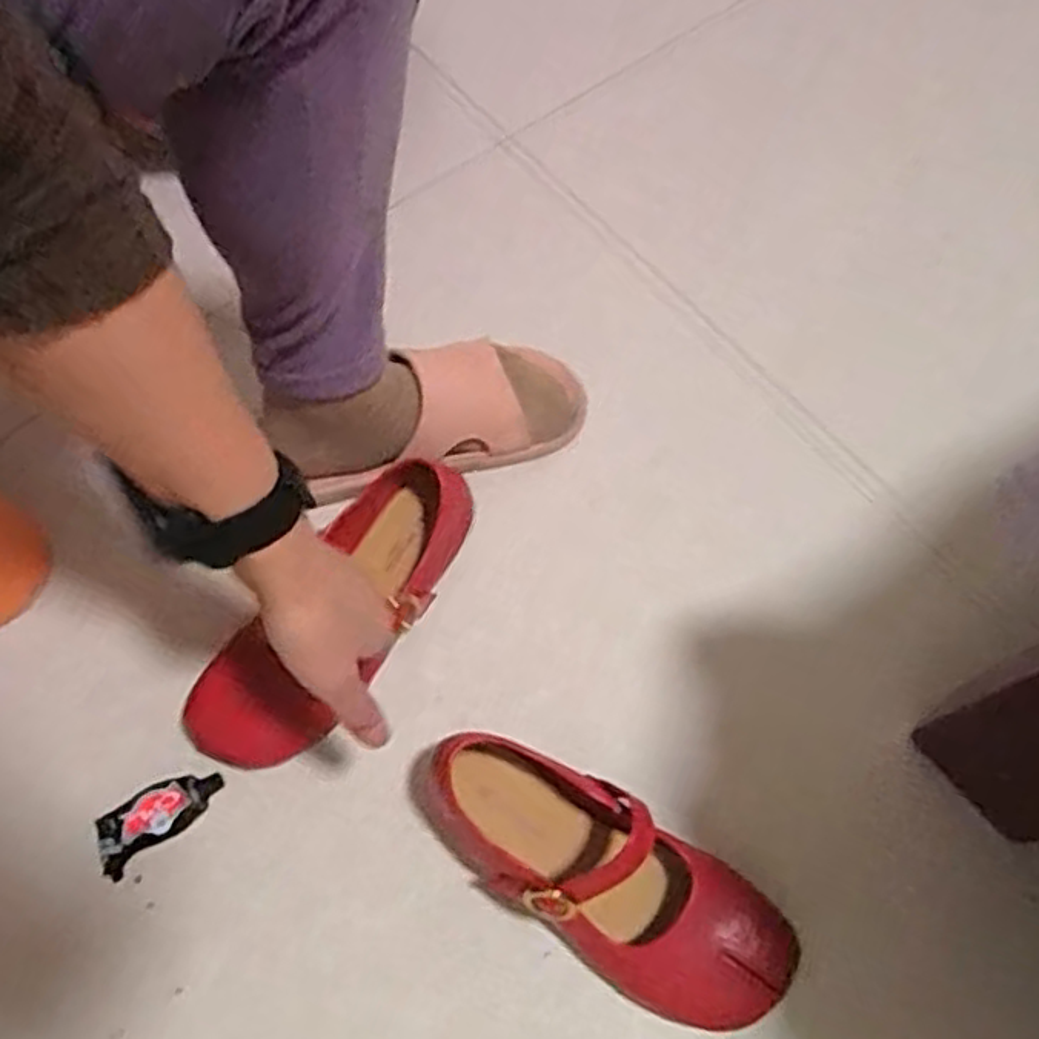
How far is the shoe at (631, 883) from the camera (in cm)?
54.7
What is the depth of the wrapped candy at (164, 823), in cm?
59.2
